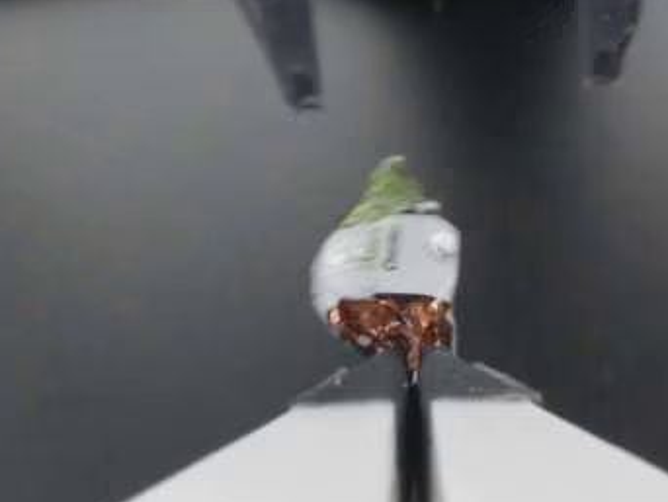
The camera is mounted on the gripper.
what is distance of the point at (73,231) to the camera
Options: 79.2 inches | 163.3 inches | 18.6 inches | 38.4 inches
18.6 inches
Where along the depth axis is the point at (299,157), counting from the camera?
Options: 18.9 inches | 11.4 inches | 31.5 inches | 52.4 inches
18.9 inches
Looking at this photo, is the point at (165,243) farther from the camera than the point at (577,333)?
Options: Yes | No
Yes
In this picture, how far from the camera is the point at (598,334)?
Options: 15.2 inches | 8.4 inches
15.2 inches
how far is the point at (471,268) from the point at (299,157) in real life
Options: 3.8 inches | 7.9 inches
3.8 inches
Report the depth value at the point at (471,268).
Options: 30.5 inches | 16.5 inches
16.5 inches
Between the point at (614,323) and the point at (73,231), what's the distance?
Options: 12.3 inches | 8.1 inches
8.1 inches
